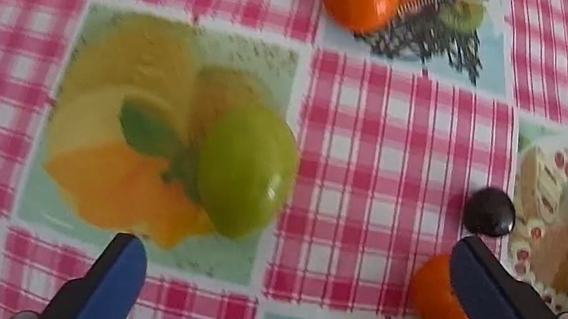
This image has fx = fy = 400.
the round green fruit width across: 4 centimetres
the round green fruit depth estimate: 15 centimetres
